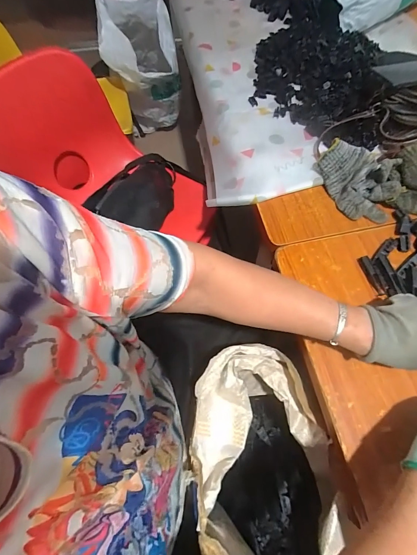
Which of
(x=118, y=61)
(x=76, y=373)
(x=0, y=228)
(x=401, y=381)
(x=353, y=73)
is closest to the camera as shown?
(x=0, y=228)

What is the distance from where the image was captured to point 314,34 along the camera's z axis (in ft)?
2.243

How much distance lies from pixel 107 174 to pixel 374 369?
80.7cm

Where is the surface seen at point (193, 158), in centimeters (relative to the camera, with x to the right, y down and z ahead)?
(-7.0, -61.9, 148.1)

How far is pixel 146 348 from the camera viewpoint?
19.28 inches

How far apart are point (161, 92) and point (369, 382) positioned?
112.0 cm

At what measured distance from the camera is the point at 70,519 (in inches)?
8.14

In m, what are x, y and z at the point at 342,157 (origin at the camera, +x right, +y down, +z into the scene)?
(0.241, -0.217, 0.499)

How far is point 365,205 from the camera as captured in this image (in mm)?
493

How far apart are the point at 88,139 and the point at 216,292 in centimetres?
64.8

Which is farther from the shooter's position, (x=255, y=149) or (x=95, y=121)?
(x=95, y=121)

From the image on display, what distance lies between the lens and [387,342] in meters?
0.335

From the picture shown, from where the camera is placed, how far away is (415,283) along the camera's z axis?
0.419m

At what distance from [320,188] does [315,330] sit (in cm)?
29.1

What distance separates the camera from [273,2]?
754 mm

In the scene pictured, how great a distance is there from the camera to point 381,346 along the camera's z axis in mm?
336

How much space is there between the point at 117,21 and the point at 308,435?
51.99 inches

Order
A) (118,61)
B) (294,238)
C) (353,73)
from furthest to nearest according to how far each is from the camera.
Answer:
(118,61), (353,73), (294,238)

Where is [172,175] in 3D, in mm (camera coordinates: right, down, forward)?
(-90, -266, 753)

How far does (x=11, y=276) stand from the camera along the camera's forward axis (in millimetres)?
177

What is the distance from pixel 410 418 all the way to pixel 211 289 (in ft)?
0.998

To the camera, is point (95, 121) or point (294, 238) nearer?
point (294, 238)

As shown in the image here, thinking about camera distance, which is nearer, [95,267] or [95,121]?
[95,267]
